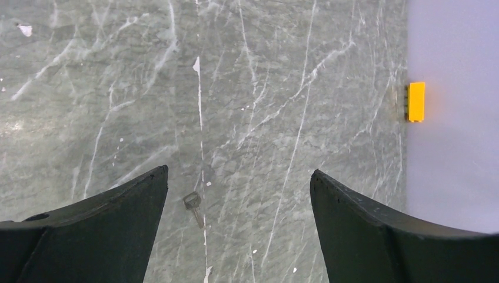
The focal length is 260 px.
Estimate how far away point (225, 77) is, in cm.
37.0
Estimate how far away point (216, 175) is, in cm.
36.7
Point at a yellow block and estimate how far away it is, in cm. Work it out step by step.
Position in the image: (416, 101)
Opposite edges: (416, 82), (416, 121)
Size in pixels = 121 - 82 = 39 px
Actual size ~ 10.1 cm
Depth = focal length * actual size / size in pixels = 260 * 10.1 / 39 = 67.3 cm
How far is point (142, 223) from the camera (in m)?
0.11
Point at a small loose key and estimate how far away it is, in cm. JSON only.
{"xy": [192, 202], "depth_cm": 34.7}
